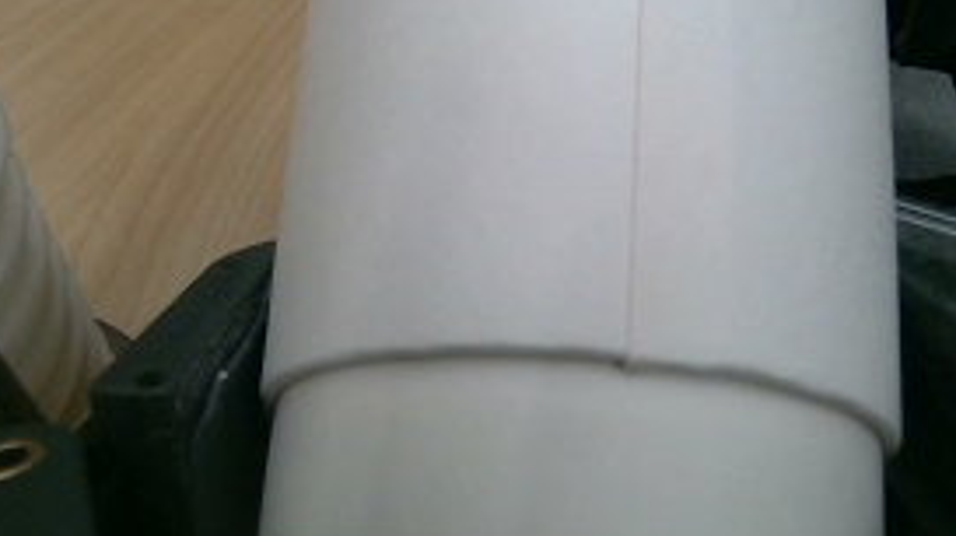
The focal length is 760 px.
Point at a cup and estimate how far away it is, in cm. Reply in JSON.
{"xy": [576, 173], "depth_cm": 6.4}
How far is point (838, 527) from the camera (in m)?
0.063
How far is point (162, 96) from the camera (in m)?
0.306
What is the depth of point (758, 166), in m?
0.066
